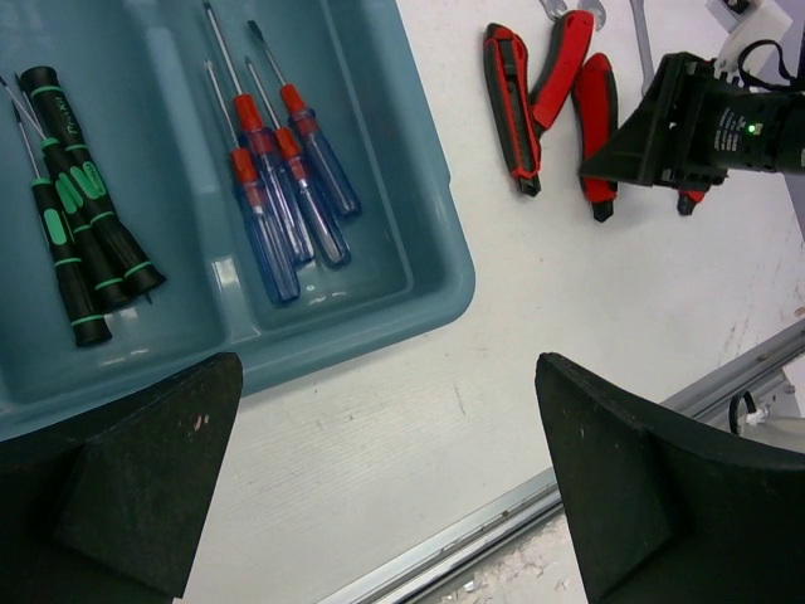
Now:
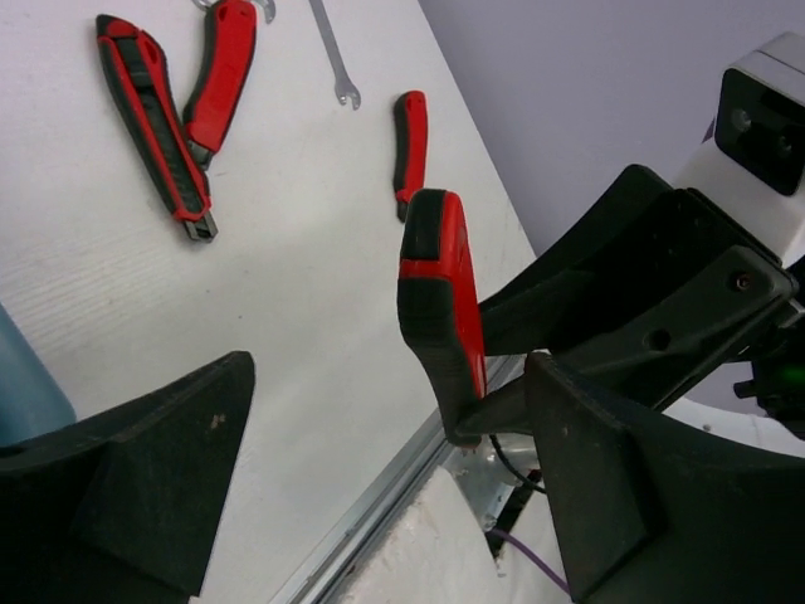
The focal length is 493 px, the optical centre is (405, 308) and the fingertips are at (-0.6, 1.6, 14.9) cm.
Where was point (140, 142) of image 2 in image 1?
[498, 116]
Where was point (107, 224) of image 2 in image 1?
[470, 171]
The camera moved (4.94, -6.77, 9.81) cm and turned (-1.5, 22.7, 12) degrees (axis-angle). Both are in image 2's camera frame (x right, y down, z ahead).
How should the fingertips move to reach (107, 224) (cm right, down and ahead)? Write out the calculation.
Match in image 1: (470, 171)
Lens distortion: small
Corrected for the turn = (470, 171) rotated by (1.5, -22.7, -12) degrees = (239, 161)
Parallax in x = 239 − 107 = 132 px
Pixels from centre = 239 − 405 = -166 px
Depth = (focal length × move right − pixels from centre × move ahead) ÷ parallax = (493 × 4.94 − (-166) × 9.81) ÷ 132 = (2435.42 − (-1628.46)) ÷ 132 = 4063.88 ÷ 132 = 30.8 cm
Right of the camera ≈ -18.9 cm
Down from the camera ≈ -5.3 cm
From the fingertips = (right, down, depth) − fingertips = (-18.9, -5.3, 30.8) − (-0.6, 1.6, 14.9) = (-18.3, -6.9, 15.9) cm
Between the fingers? no
